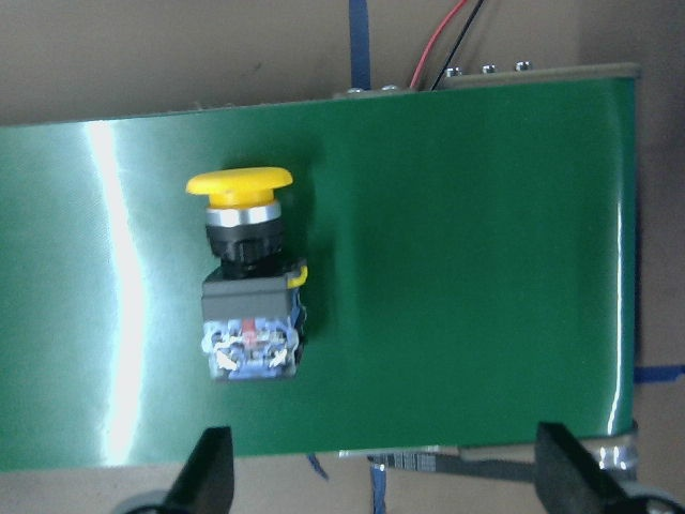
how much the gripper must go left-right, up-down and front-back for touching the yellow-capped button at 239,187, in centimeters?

Left 5.1 cm, up 8.0 cm and forward 3.5 cm

